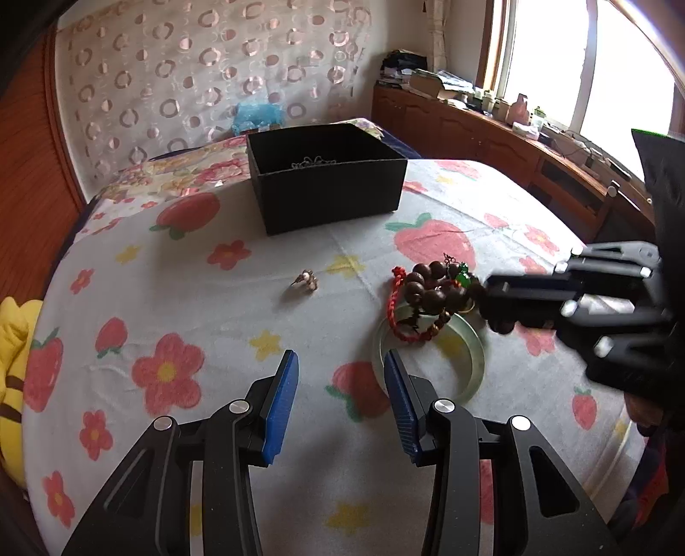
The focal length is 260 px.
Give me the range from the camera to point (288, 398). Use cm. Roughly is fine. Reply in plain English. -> The camera is separated from point (288, 398) by 10 cm.
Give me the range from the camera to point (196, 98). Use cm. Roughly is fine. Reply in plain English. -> The camera is separated from point (196, 98) by 125 cm.
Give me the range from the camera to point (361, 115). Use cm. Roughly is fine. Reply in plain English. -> The camera is separated from point (361, 115) by 188 cm.
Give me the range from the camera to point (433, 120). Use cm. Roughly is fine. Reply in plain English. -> The camera is separated from point (433, 120) by 138 cm.
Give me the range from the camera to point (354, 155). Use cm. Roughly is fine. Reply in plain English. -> The camera is separated from point (354, 155) by 28 cm.
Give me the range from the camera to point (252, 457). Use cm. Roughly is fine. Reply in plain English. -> The camera is separated from point (252, 457) by 6 cm.
